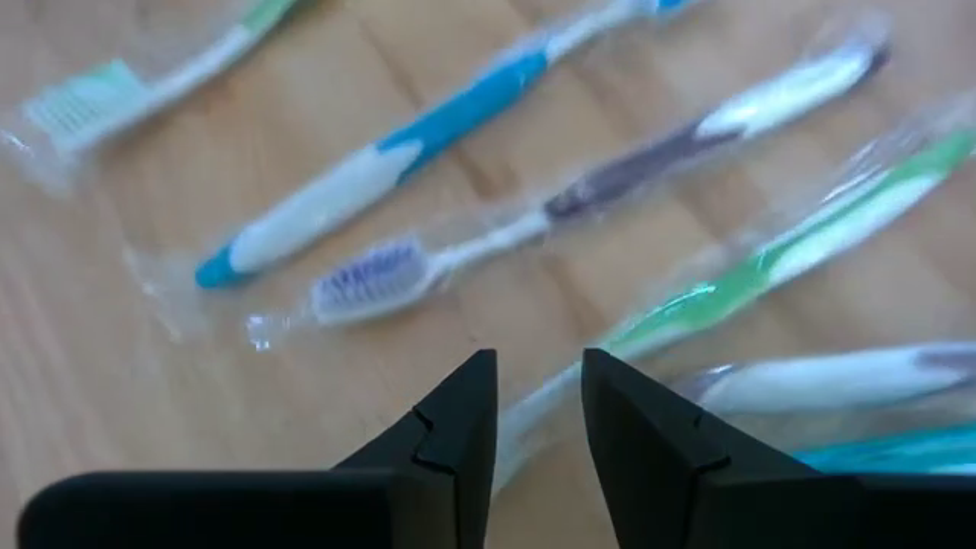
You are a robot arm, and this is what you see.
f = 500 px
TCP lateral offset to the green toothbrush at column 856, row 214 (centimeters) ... right: 8.6
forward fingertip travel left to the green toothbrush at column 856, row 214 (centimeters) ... 3.1
